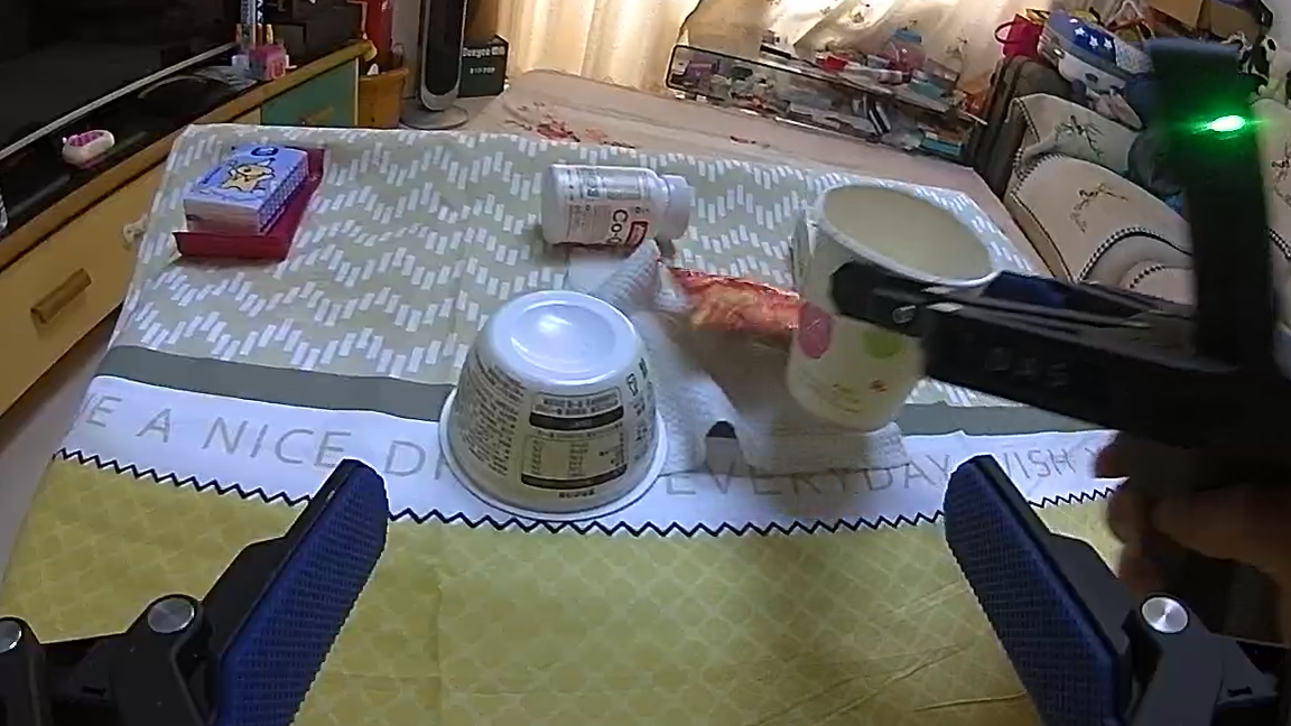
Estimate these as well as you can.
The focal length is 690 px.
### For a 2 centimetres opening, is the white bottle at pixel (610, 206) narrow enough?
No.

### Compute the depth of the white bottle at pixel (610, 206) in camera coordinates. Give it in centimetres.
39.1 centimetres.

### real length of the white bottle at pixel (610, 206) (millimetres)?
88 millimetres.

